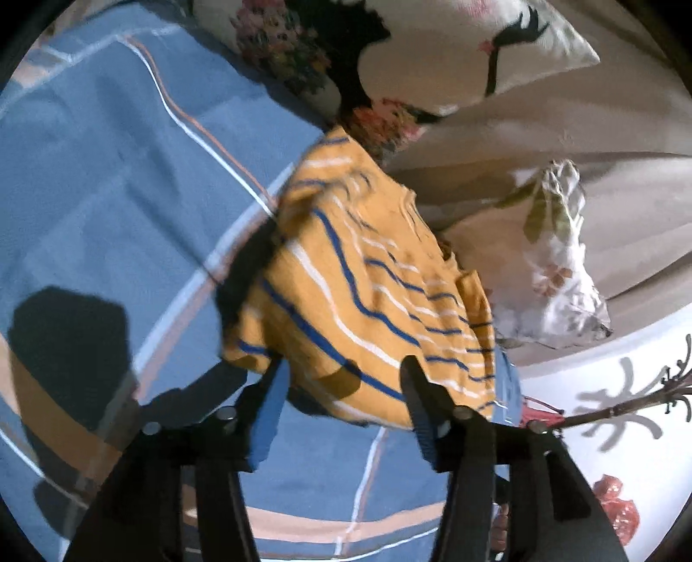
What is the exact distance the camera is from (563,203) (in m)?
0.250

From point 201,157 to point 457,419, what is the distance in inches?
8.31

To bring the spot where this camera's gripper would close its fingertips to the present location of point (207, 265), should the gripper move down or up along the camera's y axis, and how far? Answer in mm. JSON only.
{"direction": "up", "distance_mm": 50}

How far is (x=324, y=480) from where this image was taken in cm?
16.4

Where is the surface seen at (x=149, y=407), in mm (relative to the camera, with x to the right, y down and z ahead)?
(-105, 63, 103)

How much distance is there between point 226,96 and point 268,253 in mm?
153

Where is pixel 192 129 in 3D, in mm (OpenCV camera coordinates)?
(-115, -120, 147)

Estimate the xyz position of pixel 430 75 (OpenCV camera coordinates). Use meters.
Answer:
(0.075, -0.191, 0.169)

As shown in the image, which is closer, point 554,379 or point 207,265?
point 207,265

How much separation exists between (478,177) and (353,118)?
0.648 feet

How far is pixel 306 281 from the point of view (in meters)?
0.129

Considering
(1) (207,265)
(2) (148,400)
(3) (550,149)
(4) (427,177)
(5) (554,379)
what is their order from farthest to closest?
(5) (554,379)
(4) (427,177)
(3) (550,149)
(1) (207,265)
(2) (148,400)

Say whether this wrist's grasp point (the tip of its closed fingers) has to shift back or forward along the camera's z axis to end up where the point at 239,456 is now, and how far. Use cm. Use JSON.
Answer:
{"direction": "back", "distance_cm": 7.4}

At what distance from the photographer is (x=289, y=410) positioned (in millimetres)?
164

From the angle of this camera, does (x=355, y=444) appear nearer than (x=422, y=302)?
Yes

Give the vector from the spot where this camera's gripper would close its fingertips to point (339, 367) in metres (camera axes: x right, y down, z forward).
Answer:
(-0.003, 0.005, 0.001)

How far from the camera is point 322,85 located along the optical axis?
0.694ft

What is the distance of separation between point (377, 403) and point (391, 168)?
1.117 feet

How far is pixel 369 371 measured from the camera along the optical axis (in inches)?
5.58

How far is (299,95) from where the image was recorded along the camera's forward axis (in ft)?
0.754

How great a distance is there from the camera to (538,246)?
313 millimetres

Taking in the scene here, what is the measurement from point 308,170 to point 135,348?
0.602ft

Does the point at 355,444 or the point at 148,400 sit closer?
the point at 148,400

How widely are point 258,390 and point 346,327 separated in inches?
2.49

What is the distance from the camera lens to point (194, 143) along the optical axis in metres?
0.148

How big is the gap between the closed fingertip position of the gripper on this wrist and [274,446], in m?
0.084

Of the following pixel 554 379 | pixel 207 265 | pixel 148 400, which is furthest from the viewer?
pixel 554 379
